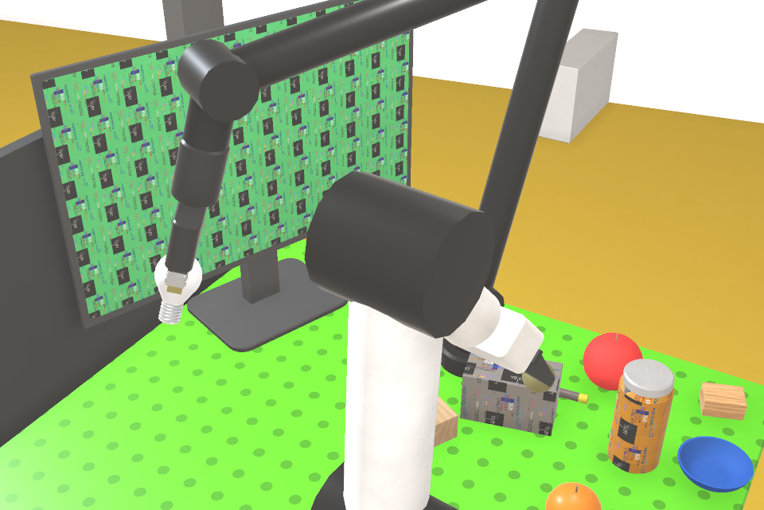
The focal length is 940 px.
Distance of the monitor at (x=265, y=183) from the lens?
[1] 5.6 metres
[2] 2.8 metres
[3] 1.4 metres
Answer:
[3] 1.4 metres
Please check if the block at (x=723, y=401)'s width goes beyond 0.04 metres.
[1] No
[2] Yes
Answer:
[2] Yes
